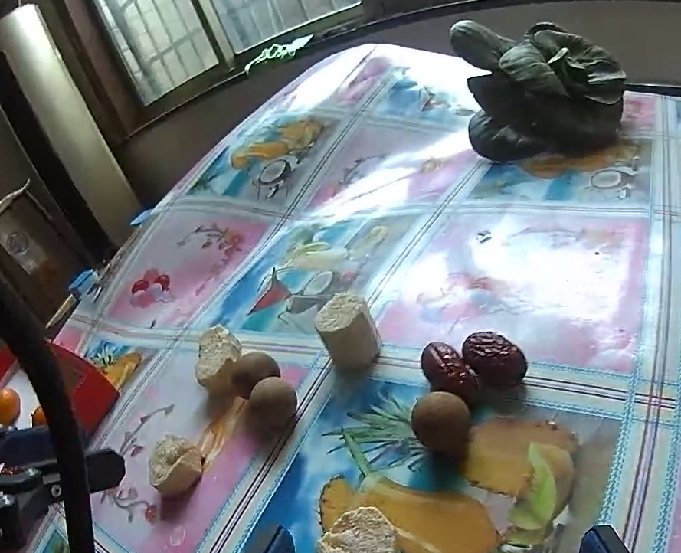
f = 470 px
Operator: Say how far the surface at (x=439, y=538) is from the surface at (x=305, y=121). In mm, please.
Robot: 443 mm
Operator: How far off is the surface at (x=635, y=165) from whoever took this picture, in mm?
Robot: 294 mm
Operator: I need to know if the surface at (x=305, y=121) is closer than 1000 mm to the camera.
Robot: yes
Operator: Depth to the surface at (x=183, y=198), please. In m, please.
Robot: 0.479 m
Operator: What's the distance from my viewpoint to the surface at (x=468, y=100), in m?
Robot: 0.471 m
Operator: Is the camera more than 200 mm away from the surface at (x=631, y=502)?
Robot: no
